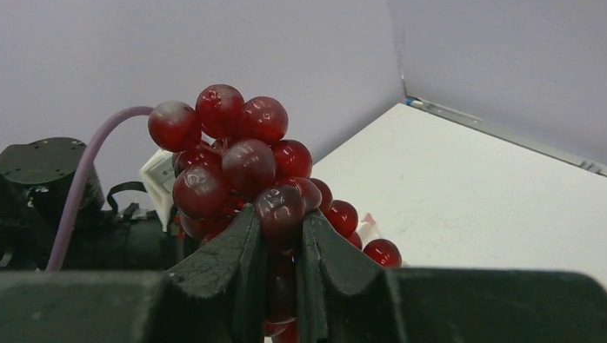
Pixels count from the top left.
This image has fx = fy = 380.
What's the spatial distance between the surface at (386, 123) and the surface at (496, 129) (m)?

~0.24 metres.

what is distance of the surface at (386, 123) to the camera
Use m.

~0.91 metres.

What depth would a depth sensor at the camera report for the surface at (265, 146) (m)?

~0.14 metres.

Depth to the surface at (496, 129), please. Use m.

~0.78 metres.

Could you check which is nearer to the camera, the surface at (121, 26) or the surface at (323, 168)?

The surface at (121, 26).

